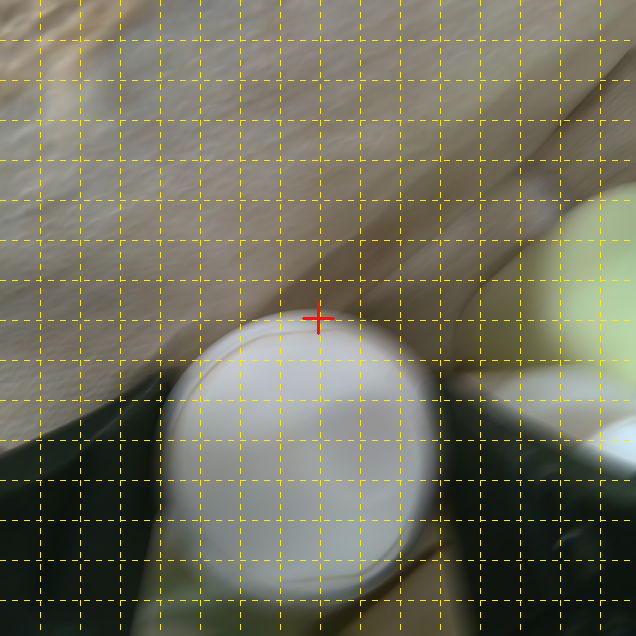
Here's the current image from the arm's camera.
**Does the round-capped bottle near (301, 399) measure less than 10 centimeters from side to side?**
yes

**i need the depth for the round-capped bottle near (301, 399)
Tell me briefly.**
In this image, the depth of the round-capped bottle near (301, 399) is roughly 10.5 centimeters.

